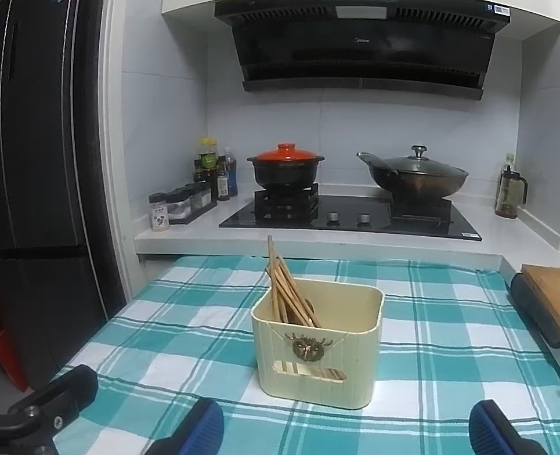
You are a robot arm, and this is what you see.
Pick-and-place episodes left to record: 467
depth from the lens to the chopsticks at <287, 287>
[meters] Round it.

0.51

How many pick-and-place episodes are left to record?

467 episodes

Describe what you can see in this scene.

This is a kitchen with a table in front covered by a checked cloth, holding a plastic container with wooden sticks in it. Behind it, a pot and a lidded pan sit on a black stove under a dark range hood. Bottles and jars stand on the counter to the left, and parts of the gripper show along the bottom edge.

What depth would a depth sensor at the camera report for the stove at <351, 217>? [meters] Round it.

1.06

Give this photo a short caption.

Utensil holder on a kitchen table

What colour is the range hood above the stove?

The range hood is black.

